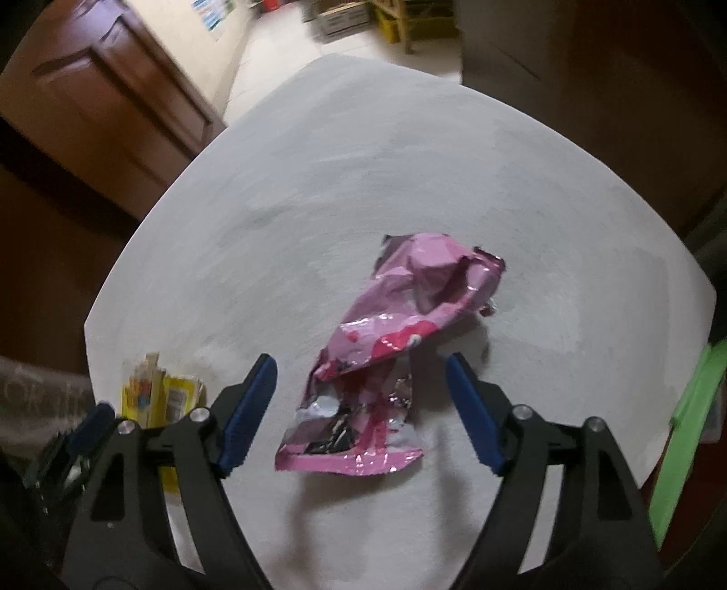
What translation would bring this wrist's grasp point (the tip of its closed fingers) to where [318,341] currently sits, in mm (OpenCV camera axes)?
(-28, -2, 40)

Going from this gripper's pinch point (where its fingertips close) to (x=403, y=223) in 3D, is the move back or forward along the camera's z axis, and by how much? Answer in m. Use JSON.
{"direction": "forward", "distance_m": 0.052}

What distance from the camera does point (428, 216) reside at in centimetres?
17.9

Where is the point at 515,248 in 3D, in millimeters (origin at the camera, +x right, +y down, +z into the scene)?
(98, -24, 159)

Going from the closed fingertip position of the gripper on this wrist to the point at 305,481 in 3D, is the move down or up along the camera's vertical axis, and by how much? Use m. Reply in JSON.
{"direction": "down", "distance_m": 0.088}

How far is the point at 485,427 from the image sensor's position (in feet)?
0.237

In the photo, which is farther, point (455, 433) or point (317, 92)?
point (317, 92)

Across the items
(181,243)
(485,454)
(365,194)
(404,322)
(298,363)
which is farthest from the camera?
(181,243)

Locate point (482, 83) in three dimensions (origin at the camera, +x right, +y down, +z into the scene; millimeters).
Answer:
(391, -653, 664)

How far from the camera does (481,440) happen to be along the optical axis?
7.2 centimetres

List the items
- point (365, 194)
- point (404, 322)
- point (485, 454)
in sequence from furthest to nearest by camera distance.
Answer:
point (365, 194) > point (404, 322) > point (485, 454)

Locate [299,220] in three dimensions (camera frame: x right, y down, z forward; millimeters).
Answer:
(-47, -49, 201)

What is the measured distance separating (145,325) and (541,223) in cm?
35.0

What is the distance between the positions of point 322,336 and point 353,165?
13.3cm

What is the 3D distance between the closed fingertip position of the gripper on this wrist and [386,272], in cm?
4.4

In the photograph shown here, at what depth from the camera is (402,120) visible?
0.214 meters

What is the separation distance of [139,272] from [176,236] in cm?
7.0

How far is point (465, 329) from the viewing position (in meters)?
0.152

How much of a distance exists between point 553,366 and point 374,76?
1.049ft

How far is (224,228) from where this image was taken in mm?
218

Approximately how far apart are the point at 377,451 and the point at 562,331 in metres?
0.127

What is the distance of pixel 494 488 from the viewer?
0.118 metres

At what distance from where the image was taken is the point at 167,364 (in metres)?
0.193

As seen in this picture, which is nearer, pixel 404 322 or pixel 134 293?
pixel 404 322

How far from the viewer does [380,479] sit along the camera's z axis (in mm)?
135

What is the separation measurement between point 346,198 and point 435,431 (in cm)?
16.7
